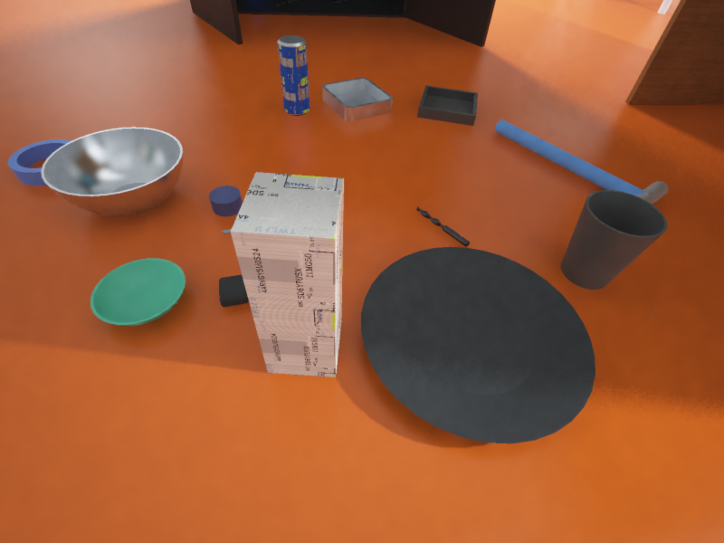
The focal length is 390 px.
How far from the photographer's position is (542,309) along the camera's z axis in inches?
18.42

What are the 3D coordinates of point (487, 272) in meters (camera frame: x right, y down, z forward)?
(0.163, 0.002, 0.504)

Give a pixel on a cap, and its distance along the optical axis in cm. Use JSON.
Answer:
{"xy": [225, 201], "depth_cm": 56.0}

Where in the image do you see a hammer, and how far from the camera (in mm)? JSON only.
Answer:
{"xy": [579, 165], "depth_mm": 680}

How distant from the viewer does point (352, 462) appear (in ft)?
1.152

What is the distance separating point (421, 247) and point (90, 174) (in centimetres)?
50.7

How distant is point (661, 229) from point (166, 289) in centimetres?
58.2

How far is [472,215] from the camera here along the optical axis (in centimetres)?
60.3

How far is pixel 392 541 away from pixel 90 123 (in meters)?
0.848

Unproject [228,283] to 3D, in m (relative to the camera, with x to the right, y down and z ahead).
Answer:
(-0.159, 0.015, 0.464)

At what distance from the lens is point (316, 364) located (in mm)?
388

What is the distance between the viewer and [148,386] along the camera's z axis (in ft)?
1.280

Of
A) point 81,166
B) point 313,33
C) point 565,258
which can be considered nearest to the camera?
point 565,258

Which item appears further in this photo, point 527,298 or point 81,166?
point 81,166

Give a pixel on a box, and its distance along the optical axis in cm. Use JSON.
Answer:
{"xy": [293, 269], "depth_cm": 28.7}

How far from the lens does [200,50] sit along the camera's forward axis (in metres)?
1.023

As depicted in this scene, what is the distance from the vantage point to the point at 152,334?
0.432m

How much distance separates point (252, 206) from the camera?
0.280 m

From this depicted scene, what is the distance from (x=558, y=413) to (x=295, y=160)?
1.799ft

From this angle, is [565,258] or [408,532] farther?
[565,258]
